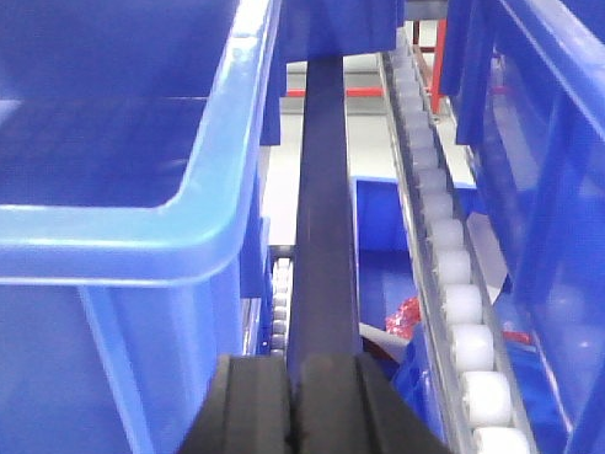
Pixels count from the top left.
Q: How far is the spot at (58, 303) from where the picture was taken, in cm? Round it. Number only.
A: 19
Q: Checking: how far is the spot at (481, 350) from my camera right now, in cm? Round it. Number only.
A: 36
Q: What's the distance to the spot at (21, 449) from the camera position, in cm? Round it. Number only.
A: 24
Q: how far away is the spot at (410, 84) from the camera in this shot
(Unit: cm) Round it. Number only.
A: 64
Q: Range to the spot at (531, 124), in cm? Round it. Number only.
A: 34
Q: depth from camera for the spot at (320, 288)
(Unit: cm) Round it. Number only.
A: 37
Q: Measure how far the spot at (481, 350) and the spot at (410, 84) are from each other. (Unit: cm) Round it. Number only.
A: 35
